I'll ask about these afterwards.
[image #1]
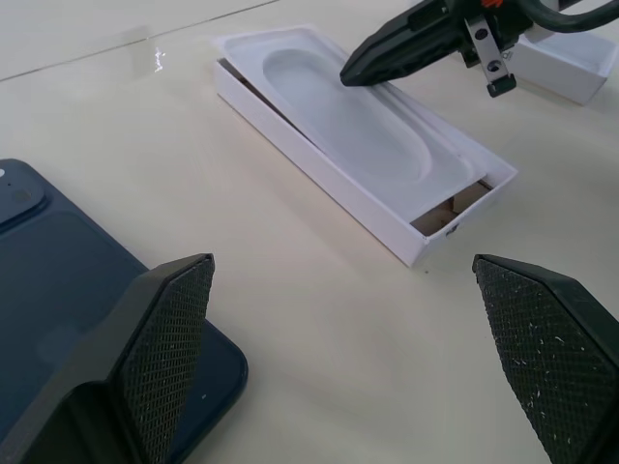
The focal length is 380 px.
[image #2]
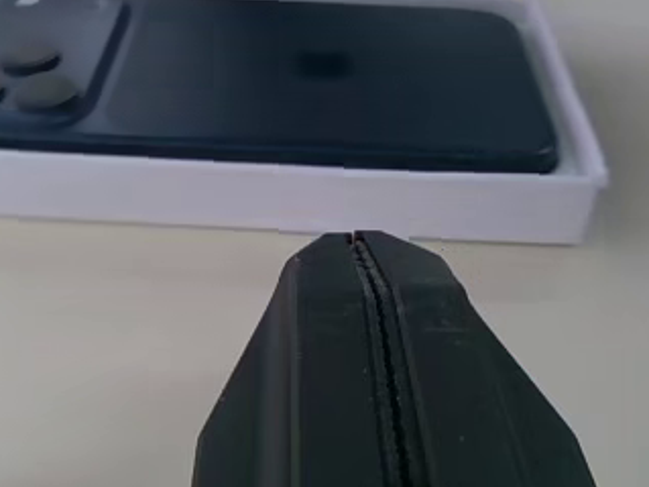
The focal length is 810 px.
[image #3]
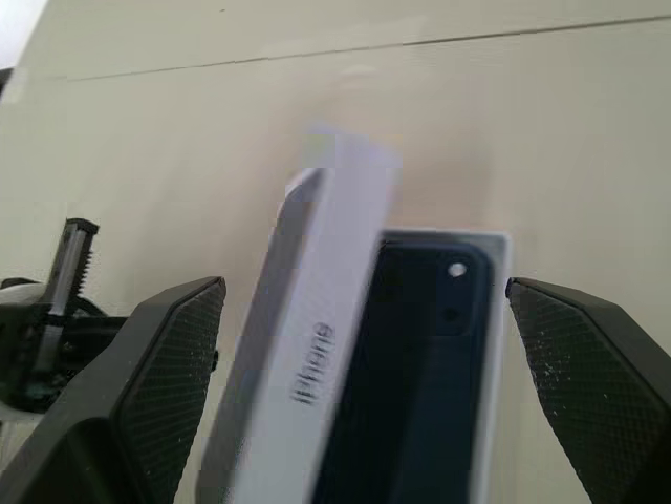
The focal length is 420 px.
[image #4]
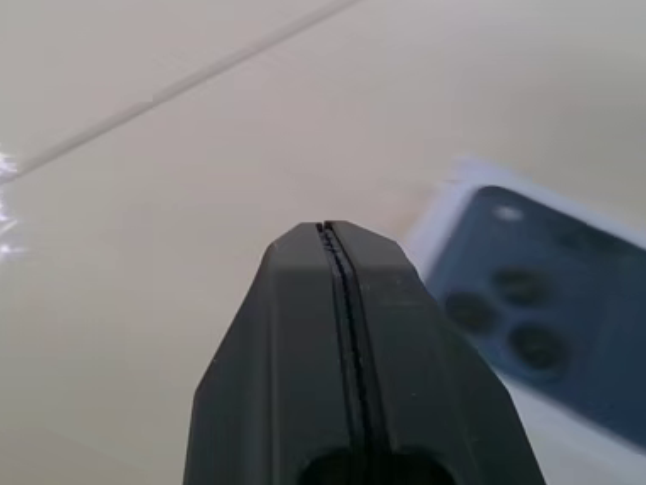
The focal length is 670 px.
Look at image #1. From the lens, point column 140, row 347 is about 0.061 m away.
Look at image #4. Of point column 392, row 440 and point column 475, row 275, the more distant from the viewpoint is point column 475, row 275.
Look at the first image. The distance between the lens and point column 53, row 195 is 0.179 m.
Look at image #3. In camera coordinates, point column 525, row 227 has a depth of 0.194 m.
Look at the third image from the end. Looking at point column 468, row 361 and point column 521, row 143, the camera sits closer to point column 468, row 361.
